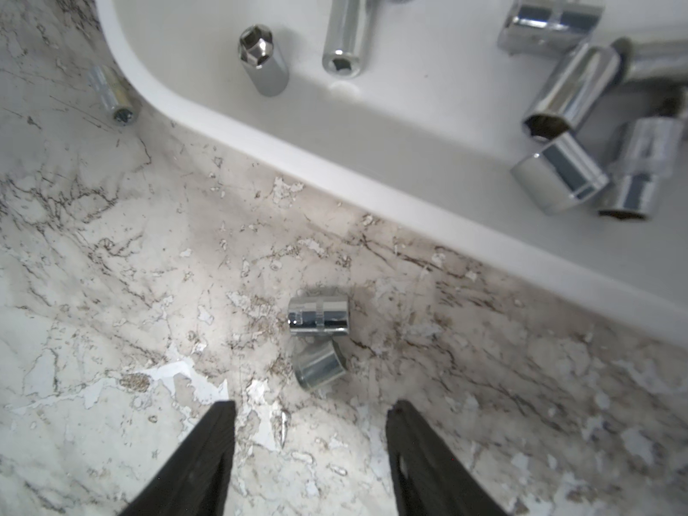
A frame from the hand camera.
Which side would I find the long chromed steel socket @ x=259, y=54 on relative to my fingers, left or right?
left

How far ahead of the fingertips is the chrome socket @ x=560, y=176, measured along the gripper's pointing direction?
3.7 cm

In the gripper's own frame, where vertically is the chrome socket @ x=560, y=176 compared with the gripper's line of pointing?
6.6 cm up

Robot, how far forward along the tool axis is the long chromed steel socket @ x=259, y=54 from your fingertips?
7.4 cm

sideways move needed to align with the chrome socket @ x=560, y=176?
8.7 cm to the right

